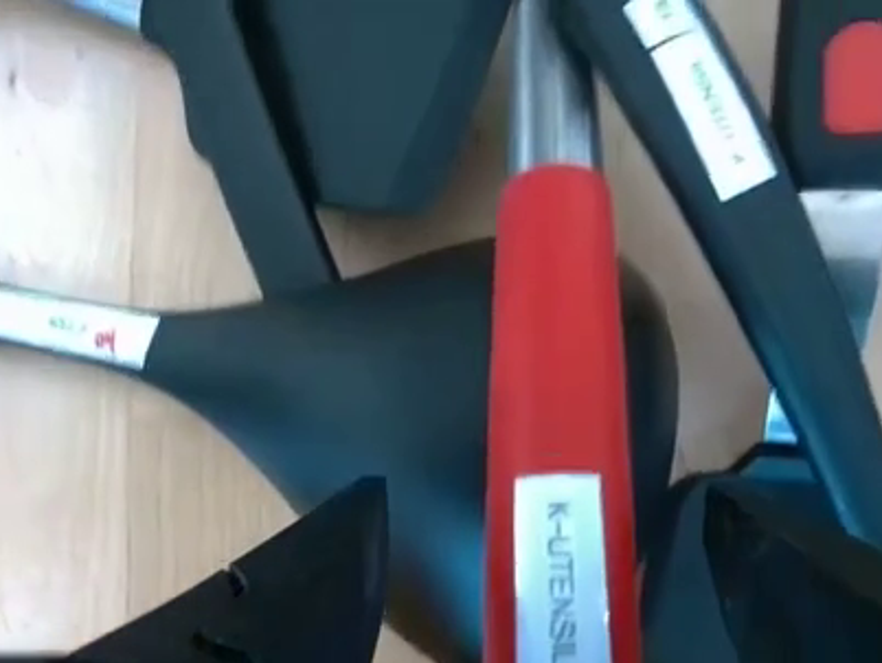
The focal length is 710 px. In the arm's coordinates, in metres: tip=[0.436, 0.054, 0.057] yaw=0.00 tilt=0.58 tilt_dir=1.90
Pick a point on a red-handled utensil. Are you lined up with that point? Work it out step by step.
Red-handled utensil: at (547, 396)
Where the gripper would land: (557, 511)
Gap right in the picture ≈ 0.000 m
Gap up in the picture ≈ 0.017 m
Picture right, in the arm's axes = (cos(yaw), sin(yaw)) = (cos(0.00), sin(0.00)) = (1.000, 0.000)
Picture up, in the arm's axes = (-sin(yaw), cos(yaw)) = (0.000, 1.000)
Move = gap right × picture right + gap up × picture up = 0.000 × (1.000, 0.000) + 0.017 × (0.000, 1.000) = (0.000, 0.017) m
Target = tip + move = (0.436, 0.054) + (0.000, 0.017) = (0.436, 0.071) m
Distance to move = √(0.000² + 0.017²) = 0.017 m
Lined up (within 0.02 m)? 0.017 < 0.02, so yes
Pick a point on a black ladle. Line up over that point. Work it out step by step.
Black ladle: at (385, 354)
Where the gripper would land: (557, 511)
Gap right in the picture ≈ -0.034 m
Gap up in the picture ≈ 0.031 m
Picture right, in the arm's axes = (cos(yaw), sin(yaw)) = (cos(0.00), sin(0.00)) = (1.000, 0.000)
Picture up, in the arm's axes = (-sin(yaw), cos(yaw)) = (0.000, 1.000)
Move = gap right × picture right + gap up × picture up = -0.034 × (1.000, 0.000) + 0.031 × (0.000, 1.000) = (-0.034, 0.031) m
Target = tip + move = (0.436, 0.054) + (-0.034, 0.031) = (0.402, 0.085) m
Distance to move = √((-0.034)² + 0.031²) = 0.046 m
Lined up before the move (within 0.02 m)? 0.046 ≥ 0.02, so no
